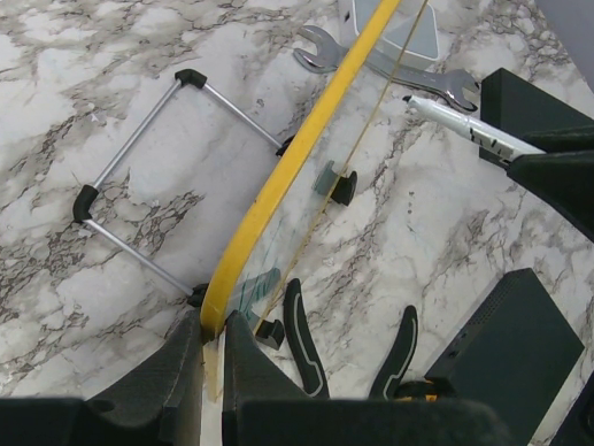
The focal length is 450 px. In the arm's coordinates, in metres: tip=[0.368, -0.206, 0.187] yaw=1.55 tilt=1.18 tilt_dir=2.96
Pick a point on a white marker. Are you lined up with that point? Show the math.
White marker: at (494, 139)
Spot straight below the gripper: (216, 322)
Offset right in the picture ~ 0.136 m
Offset up in the picture ~ 0.094 m
Picture right, in the arm's axes = (cos(yaw), sin(yaw)) = (cos(1.55), sin(1.55)) = (0.021, 1.000)
Picture up, in the arm's axes = (-sin(yaw), cos(yaw)) = (-1.000, 0.021)
Move = offset right * picture right + offset up * picture up = 0.136 * (0.021, 1.000) + 0.094 * (-1.000, 0.021) = (-0.091, 0.138) m
Target = tip + move = (0.368, -0.206) + (-0.091, 0.138) = (0.277, -0.068) m
Distance to move = sqrt((-0.091)**2 + 0.138**2) = 0.165 m
Lined up (within 0.02 m)? 0.165 >= 0.02, so no
